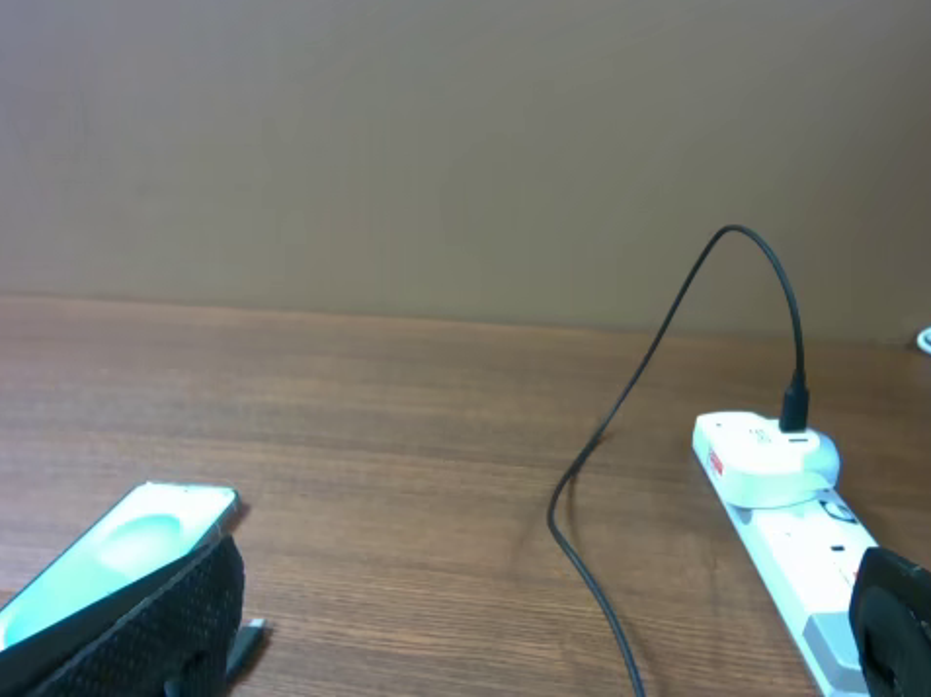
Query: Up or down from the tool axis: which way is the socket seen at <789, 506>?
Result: Down
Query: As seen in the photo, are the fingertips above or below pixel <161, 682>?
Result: Above
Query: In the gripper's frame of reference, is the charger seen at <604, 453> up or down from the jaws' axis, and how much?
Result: 18.4 cm down
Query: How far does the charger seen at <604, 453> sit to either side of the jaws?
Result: 3.7 cm right
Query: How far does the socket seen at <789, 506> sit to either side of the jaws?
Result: 13.4 cm right
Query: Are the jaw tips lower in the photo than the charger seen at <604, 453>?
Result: Yes
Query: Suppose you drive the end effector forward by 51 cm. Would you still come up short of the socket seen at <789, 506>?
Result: No
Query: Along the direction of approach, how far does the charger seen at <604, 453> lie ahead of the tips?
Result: About 30.2 cm
